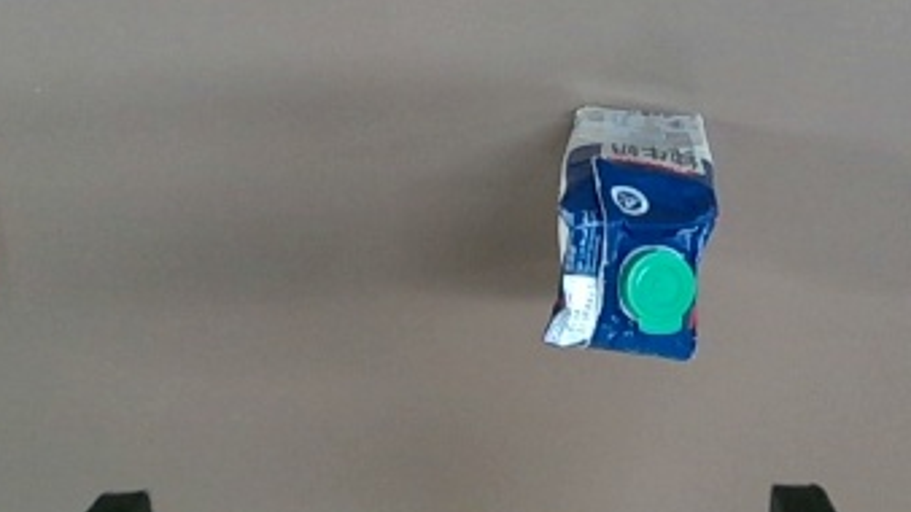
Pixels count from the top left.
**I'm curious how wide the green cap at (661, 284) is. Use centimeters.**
3.2 centimeters

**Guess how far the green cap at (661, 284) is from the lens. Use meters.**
0.443 meters

